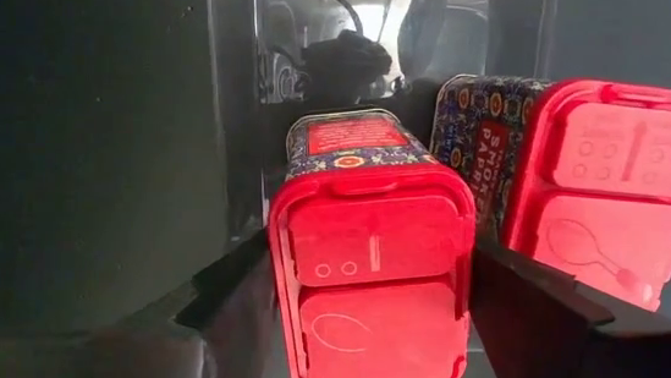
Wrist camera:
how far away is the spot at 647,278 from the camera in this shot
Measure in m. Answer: ~0.099 metres
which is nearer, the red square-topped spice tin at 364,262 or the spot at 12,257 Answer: the red square-topped spice tin at 364,262
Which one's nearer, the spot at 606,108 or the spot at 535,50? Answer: the spot at 606,108
